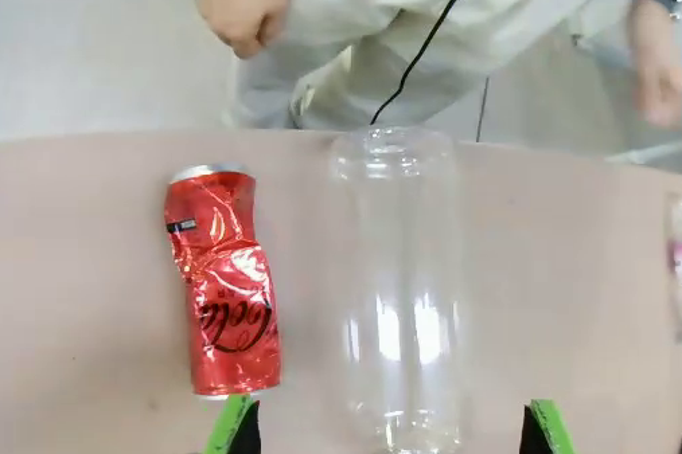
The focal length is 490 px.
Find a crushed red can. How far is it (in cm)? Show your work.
Location: (221, 261)
Edge pixels: (185, 285), (269, 271)
Apparent span = sqrt((269 - 185)^2 + (285 - 271)^2) = 85 px
True span: about 4.6 cm
Depth = focal length * true span / apparent span = 490 * 4.6 / 85 = 26.5 cm
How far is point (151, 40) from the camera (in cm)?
103.4
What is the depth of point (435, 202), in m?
0.350
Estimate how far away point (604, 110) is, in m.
1.647
